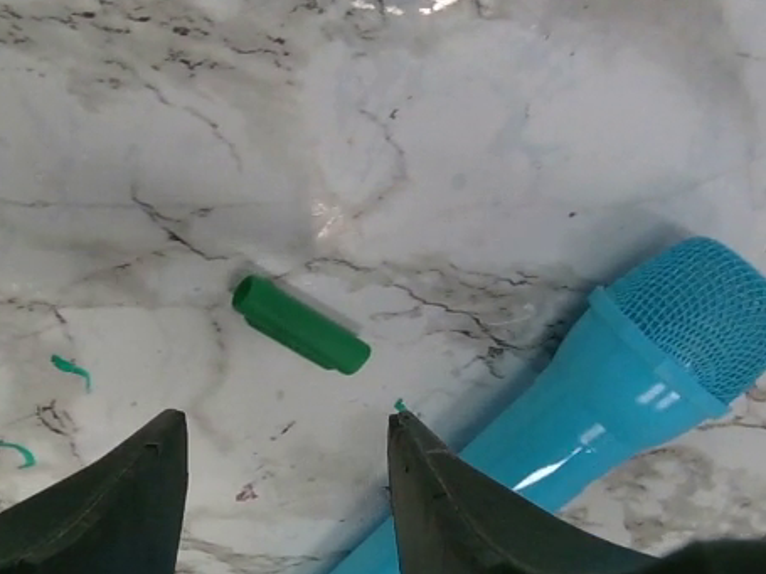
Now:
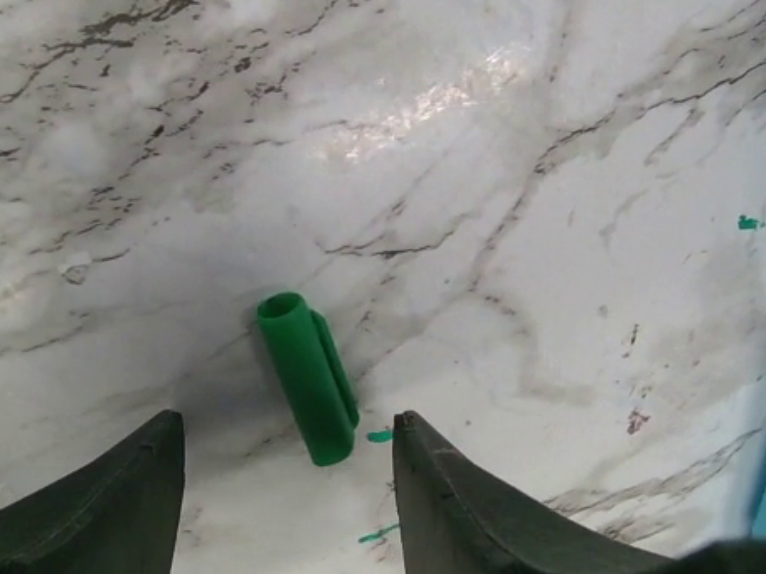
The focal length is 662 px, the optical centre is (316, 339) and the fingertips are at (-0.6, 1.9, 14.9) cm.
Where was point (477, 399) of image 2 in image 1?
[153, 391]
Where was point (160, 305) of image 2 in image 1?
out of view
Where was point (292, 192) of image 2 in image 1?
[144, 138]
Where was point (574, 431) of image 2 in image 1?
[202, 469]
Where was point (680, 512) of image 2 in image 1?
out of view
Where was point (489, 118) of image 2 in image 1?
[303, 207]
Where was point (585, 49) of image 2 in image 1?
[385, 216]
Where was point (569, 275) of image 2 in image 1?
[277, 352]
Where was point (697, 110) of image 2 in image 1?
[419, 310]
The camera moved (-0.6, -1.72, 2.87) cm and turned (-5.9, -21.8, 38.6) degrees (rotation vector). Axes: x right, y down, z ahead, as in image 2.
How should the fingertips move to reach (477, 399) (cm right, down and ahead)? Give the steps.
Match in image 1: (153, 391)
Lens distortion: small
With the camera's turn undone = (153, 391) rotated by (5.9, 21.8, -38.6) degrees = (435, 333)
Disparity in y = 333 − 399 = -66 px
Pixels from centre = 333 − 339 = -6 px
Depth = (focal length × move down − pixels from centre × move ahead) / disparity = (662 × (-1.72) − (-6) × 2.87) / (-66) = (-1138.64 − (-17.22)) / (-66) = -1121.42 / (-66) = 17.0 cm
Right of the camera = (x − centre x) × depth / focal length = (477 − 316) × 17.0 / 662 = 4.1 cm
Down from the camera = (y − centre y) × depth / focal length = (399 − 339) × 17.0 / 662 = 1.5 cm
From the fingertips = (right, down, depth) − fingertips = (4.1, 1.5, 17.0) − (-0.6, 1.9, 14.9) = (4.7, -0.4, 2.1) cm
Between the fingers? no
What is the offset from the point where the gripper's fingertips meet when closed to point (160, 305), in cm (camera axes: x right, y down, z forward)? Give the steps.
Match in image 1: out of view, so can't triangulate
Depth ≈ 13.8 cm
Right of the camera = (x − centre x) × depth / focal length = (160 − 316) × 13.8 / 662 = -3.3 cm
Down from the camera = (y − centre y) × depth / focal length = (305 − 339) × 13.8 / 662 = -0.7 cm
From the fingertips = (right, down, depth) − fingertips = (-3.3, -0.7, 13.8) − (-0.6, 1.9, 14.9) = (-2.7, -2.6, -1.1) cm
Between the fingers? no
